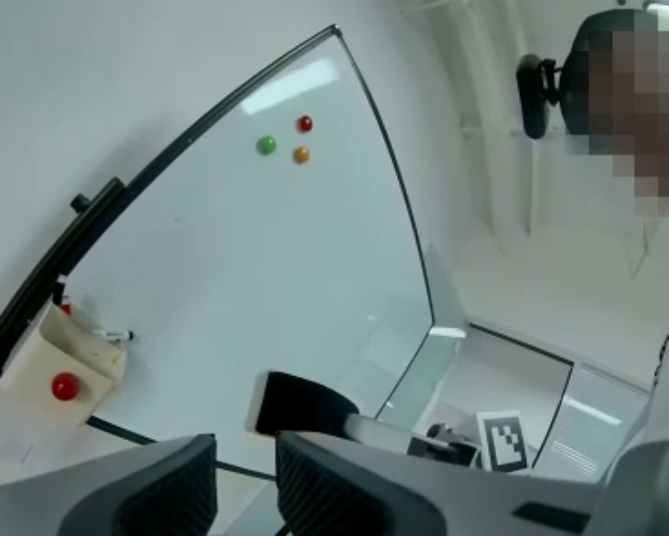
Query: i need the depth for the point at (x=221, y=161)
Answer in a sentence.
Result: Relative to the camera, the point at (x=221, y=161) sits at a depth of 38.8 centimeters.
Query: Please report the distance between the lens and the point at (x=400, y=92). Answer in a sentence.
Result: The estimated depth of the point at (x=400, y=92) from the camera is 145.3 centimeters.
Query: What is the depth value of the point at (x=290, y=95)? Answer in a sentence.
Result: The distance between the lens and the point at (x=290, y=95) is 46.7 centimeters.
